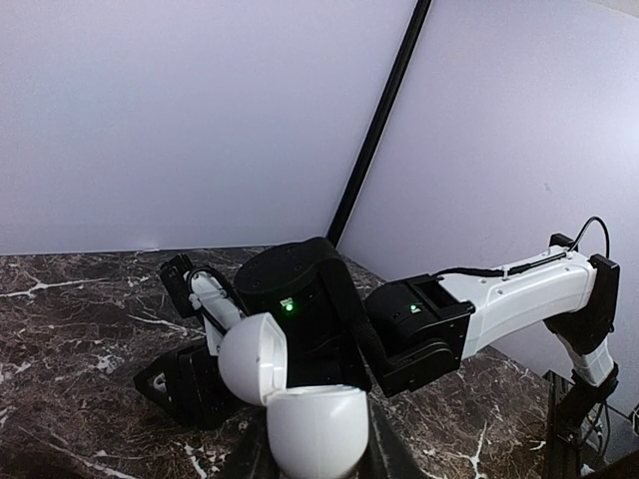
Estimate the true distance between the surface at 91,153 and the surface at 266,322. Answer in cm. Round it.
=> 50cm
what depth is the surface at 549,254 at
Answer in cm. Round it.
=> 29cm
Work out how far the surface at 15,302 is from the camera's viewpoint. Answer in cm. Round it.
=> 30cm
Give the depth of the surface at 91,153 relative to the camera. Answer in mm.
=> 437mm
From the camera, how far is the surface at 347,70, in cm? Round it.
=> 77cm
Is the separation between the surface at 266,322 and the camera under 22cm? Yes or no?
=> yes
